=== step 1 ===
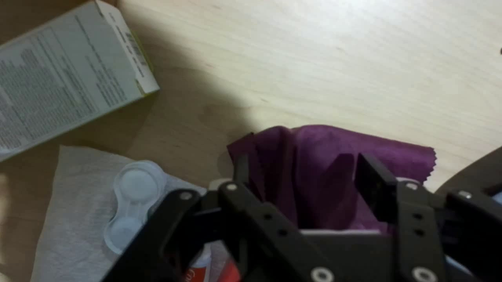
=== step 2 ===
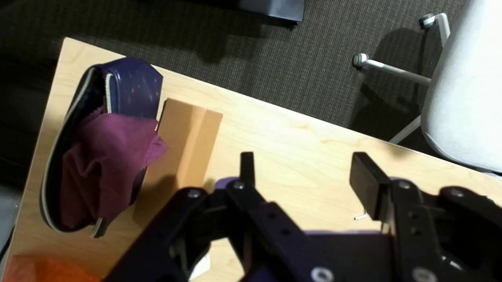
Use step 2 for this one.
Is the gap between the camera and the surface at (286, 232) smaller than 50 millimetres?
No
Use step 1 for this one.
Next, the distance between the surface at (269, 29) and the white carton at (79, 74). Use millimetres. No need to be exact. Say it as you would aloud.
One hundred nine millimetres
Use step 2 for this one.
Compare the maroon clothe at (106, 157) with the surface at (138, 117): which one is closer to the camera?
The maroon clothe at (106, 157)
